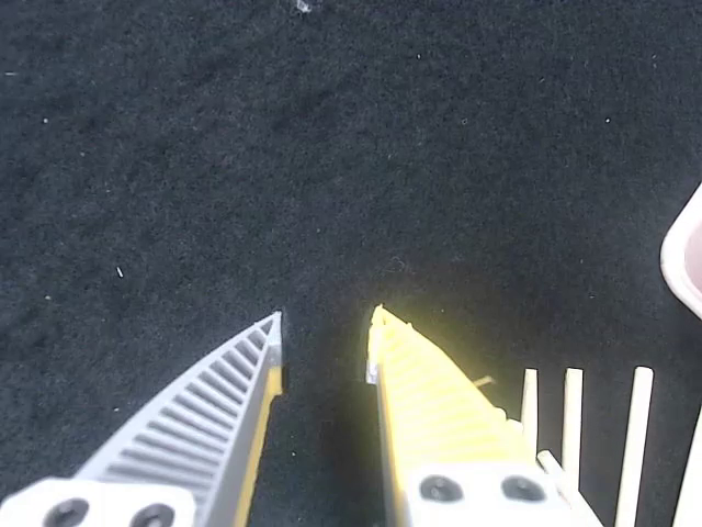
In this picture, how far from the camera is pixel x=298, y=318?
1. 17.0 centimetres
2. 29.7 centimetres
1. 17.0 centimetres
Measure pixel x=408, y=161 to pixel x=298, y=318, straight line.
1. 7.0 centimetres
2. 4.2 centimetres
1. 7.0 centimetres
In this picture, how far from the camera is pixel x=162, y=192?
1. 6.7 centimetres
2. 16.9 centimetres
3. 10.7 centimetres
2. 16.9 centimetres
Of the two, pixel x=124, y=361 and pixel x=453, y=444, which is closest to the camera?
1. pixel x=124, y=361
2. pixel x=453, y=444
2. pixel x=453, y=444
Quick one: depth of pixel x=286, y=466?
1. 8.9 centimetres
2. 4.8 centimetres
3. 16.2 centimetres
3. 16.2 centimetres
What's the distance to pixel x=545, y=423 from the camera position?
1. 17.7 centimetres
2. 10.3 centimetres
1. 17.7 centimetres
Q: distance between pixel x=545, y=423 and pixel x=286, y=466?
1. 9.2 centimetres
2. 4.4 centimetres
1. 9.2 centimetres
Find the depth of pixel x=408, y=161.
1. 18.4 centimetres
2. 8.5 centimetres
1. 18.4 centimetres
